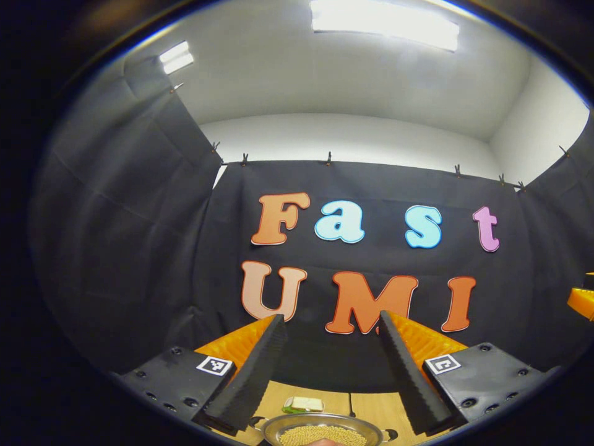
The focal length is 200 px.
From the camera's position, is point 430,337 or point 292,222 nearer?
point 430,337

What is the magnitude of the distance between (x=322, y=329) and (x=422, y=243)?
52.5cm

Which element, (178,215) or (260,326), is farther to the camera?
(178,215)

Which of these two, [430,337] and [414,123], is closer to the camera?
[430,337]

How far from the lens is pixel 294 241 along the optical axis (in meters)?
0.783

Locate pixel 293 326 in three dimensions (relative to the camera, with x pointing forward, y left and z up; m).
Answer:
(0.643, 0.028, -0.441)

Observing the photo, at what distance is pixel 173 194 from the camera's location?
2.424 feet

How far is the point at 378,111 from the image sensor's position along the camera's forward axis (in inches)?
72.53

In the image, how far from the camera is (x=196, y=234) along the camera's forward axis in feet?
2.809

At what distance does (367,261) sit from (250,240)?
494 mm

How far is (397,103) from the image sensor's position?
162.2cm

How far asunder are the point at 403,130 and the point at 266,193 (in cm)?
176.9

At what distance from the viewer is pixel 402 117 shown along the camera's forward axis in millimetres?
1786

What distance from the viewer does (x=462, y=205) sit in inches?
25.00

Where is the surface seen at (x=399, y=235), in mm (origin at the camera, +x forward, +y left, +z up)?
(670, -388, -56)

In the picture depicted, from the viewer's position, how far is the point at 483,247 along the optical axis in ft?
1.680

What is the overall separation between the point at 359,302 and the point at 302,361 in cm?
36.2
